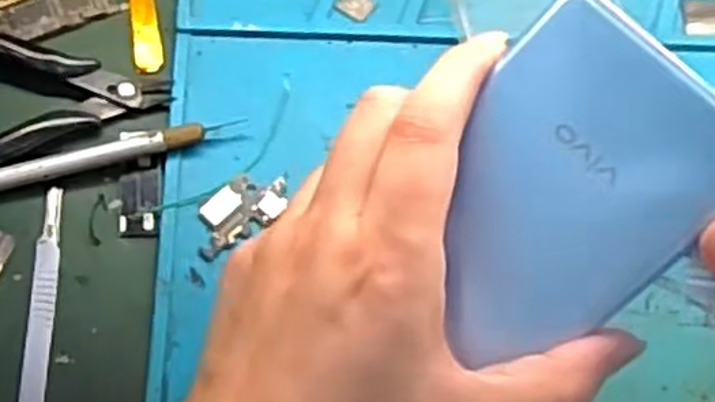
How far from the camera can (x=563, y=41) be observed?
0.930 ft

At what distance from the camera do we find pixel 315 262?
270 millimetres

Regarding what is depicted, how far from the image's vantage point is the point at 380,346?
0.845 feet

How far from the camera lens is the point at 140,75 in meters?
0.376

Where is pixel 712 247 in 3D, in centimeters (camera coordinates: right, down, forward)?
(9.3, 1.2, 27.0)

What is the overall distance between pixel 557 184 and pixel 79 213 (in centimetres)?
17.9

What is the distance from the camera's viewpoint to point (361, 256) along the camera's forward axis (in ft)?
0.860

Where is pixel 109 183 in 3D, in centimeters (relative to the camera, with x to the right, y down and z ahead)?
(-9.8, -0.7, 35.9)

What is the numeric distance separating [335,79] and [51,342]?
15.6cm

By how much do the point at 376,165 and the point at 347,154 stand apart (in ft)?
0.034

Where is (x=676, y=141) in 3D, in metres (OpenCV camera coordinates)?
(0.086, -0.017, 0.278)

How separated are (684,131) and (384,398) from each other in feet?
0.364

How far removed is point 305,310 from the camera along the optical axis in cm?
26.4

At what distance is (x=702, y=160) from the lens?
0.906ft

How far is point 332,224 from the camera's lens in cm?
27.2

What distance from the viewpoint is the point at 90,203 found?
35.4 cm

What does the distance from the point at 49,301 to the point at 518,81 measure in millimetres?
186
